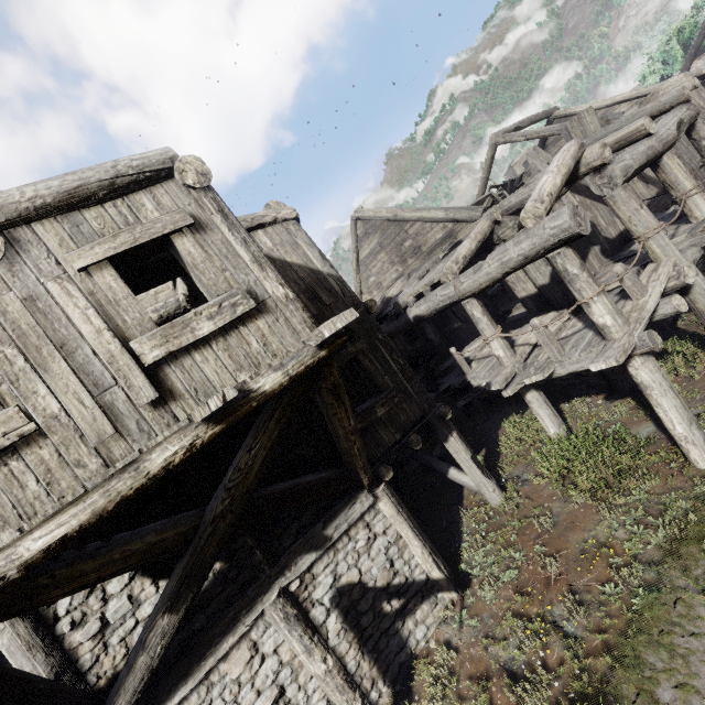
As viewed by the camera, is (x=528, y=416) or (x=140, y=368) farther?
(x=528, y=416)

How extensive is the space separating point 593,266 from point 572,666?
8.79 m

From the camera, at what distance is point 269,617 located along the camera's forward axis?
549 cm

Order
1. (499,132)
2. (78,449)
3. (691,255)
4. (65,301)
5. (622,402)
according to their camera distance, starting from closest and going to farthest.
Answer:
(78,449), (65,301), (691,255), (622,402), (499,132)

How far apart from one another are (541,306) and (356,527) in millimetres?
7145

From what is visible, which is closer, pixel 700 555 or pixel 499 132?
pixel 700 555

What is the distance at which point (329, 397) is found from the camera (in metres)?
5.00

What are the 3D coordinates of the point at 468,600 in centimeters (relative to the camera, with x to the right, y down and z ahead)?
(215, 459, 652)

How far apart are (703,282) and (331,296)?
7.07 metres

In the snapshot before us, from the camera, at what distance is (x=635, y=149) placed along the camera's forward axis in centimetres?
737

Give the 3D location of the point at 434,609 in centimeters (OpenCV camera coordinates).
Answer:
(154, 482, 661)

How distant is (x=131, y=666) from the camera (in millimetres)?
4289

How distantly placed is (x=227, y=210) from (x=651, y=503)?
8.06 metres

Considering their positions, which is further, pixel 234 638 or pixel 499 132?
pixel 499 132

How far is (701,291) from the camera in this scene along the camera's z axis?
6.64m

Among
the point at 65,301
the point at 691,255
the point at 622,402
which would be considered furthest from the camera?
the point at 622,402

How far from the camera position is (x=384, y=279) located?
45.9 feet

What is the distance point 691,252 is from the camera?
687 centimetres

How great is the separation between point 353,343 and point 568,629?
18.9 feet

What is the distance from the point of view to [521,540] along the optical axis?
6949mm

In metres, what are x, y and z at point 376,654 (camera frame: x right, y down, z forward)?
(0.40, 5.15, 6.01)

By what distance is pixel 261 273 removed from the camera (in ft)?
14.5

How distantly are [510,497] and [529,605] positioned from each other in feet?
8.34
